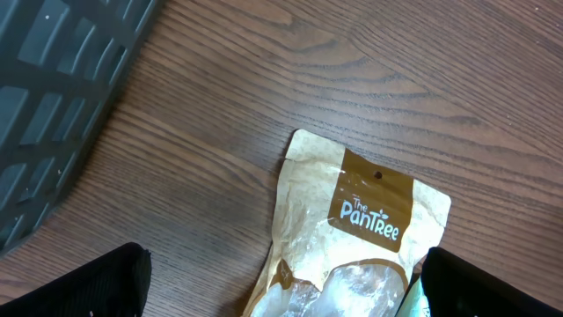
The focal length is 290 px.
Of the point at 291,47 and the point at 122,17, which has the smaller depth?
the point at 122,17
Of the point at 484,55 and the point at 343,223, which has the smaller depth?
the point at 343,223
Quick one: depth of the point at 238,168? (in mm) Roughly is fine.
234 mm
